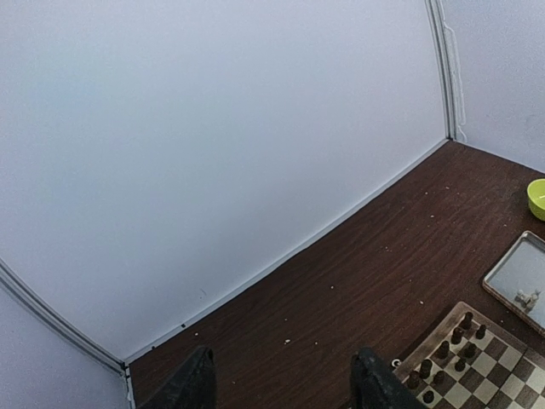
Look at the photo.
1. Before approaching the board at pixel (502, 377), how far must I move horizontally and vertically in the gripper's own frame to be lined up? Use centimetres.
31 centimetres to the right, 23 centimetres down.
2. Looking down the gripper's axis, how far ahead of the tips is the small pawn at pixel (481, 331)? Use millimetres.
Around 168 millimetres.
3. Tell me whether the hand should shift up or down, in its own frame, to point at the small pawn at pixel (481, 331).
Down.
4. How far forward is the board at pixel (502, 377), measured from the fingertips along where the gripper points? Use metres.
Around 0.09 metres.
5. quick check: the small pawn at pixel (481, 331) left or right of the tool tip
Right.
